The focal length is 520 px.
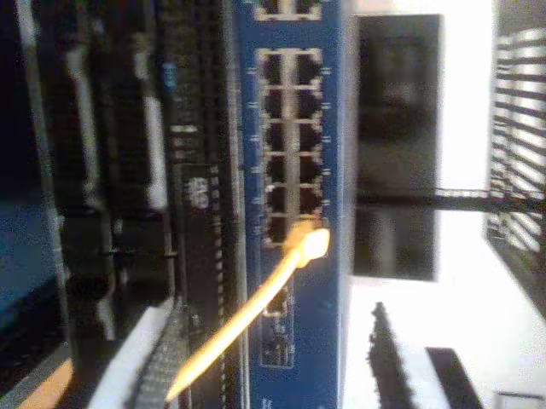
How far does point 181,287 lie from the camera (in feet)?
0.79

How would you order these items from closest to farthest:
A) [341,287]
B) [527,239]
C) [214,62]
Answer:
[214,62] → [341,287] → [527,239]

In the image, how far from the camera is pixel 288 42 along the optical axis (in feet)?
0.71

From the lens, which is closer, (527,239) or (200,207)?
(200,207)

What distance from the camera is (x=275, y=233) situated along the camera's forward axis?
23.6 cm

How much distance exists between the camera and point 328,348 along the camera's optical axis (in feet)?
0.81

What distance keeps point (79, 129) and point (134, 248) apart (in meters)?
0.06

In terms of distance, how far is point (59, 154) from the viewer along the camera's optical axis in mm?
230

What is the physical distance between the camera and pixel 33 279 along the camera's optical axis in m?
0.44

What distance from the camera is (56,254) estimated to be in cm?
24.3

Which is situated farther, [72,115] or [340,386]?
[340,386]

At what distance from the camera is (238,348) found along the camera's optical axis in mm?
249

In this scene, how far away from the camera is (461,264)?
5.342 ft

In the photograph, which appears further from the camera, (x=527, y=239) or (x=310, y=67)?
(x=527, y=239)

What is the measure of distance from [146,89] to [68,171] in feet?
0.17

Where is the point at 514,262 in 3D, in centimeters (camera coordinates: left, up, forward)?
(-23.0, -5.9, 51.4)

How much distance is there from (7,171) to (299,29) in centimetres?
27.1

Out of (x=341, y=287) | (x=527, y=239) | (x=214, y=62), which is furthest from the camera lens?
(x=527, y=239)

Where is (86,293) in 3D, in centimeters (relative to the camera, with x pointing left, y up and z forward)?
(9.1, -4.3, 24.7)

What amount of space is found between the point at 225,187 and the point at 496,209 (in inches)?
17.63

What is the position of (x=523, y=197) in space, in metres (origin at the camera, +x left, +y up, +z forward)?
(-0.231, 0.005, 0.496)

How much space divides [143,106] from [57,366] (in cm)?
30.8

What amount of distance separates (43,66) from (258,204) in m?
0.11
